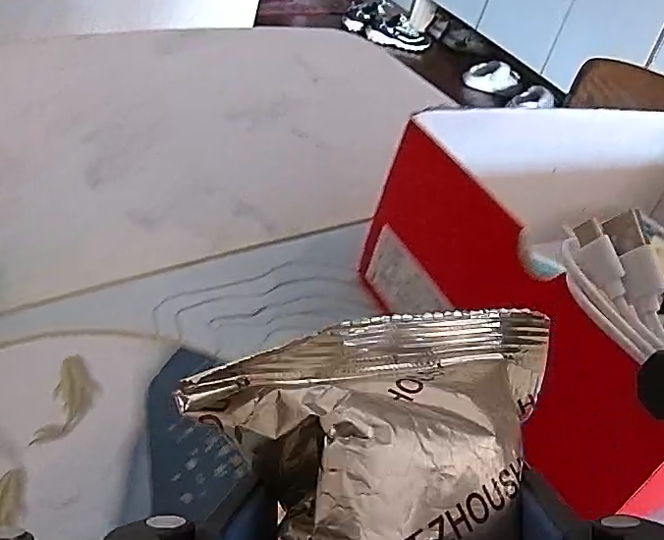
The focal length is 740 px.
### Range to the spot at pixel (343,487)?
Roughly 12.6 centimeters.

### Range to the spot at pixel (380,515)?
Roughly 12.4 centimeters.

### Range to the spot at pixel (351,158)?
Roughly 53.1 centimeters.

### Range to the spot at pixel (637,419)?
Roughly 26.4 centimeters.

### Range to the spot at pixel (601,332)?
Roughly 27.8 centimeters.

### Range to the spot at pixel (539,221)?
Roughly 48.5 centimeters.

